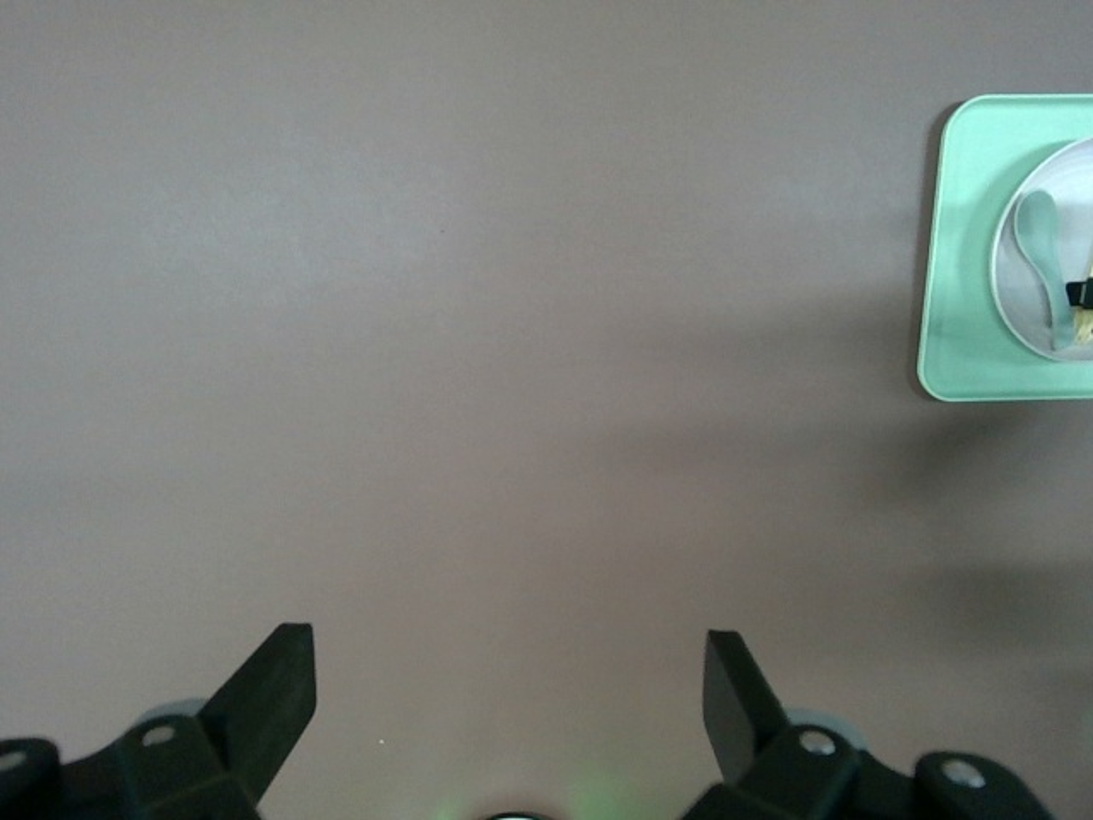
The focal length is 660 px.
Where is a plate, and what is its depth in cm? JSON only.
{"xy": [1064, 175], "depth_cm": 57.4}
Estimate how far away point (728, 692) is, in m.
0.128
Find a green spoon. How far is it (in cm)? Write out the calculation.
Pixel: (1037, 217)
Edge pixels: (1031, 193), (1055, 350)
Apparent span = sqrt((1055 - 1031)^2 + (350 - 193)^2) = 159 px
True span: about 14.6 cm
Distance = focal length * true span / apparent span = 660 * 14.6 / 159 = 60.6 cm
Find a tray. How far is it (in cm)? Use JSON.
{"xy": [999, 135], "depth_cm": 57.2}
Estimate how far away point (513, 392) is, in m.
0.607
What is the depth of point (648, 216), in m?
0.579
